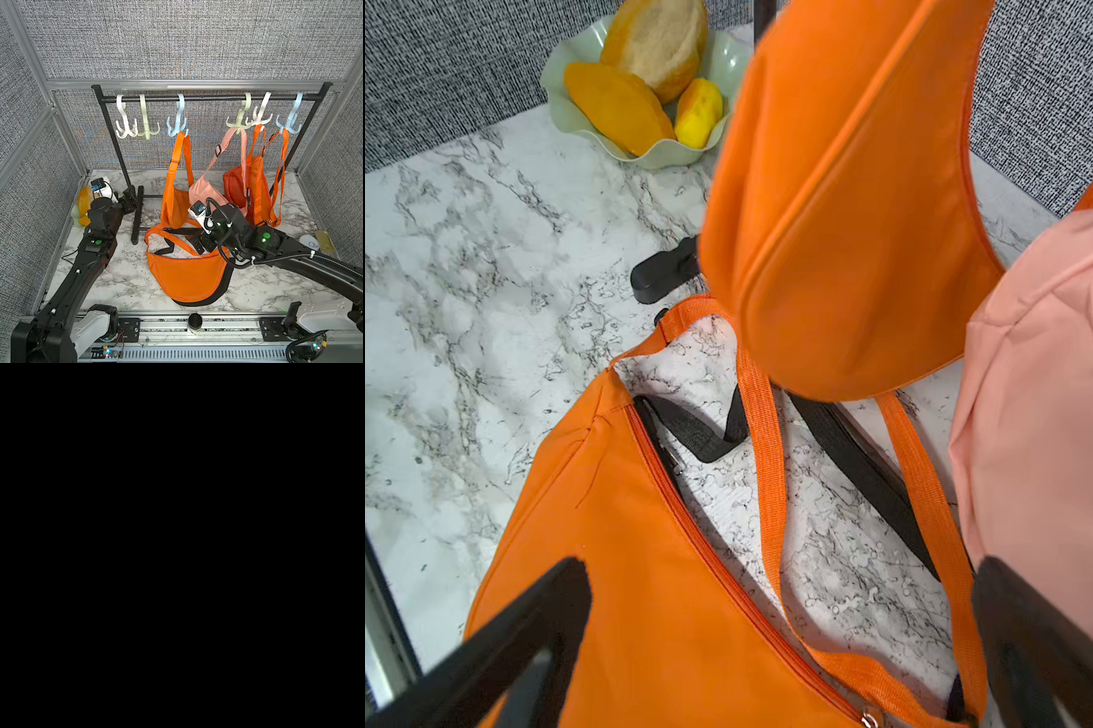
What is the Euclidean distance from the gripper fingertips to the black strap at (702, 435)? A rough figure will do. Approximately 251 mm.
Exercise: find the lateral displacement from the fingertips to the orange webbing strap at (764, 440). A rough figure will do. About 19 mm left, I think.
What advance is still needed to bring the fingertips level with the orange webbing strap at (764, 440)? A rough figure will do. Approx. 211 mm.
Which way to the zip at (697, 541) from the tool tip, left or right? Left for the zip at (697, 541).
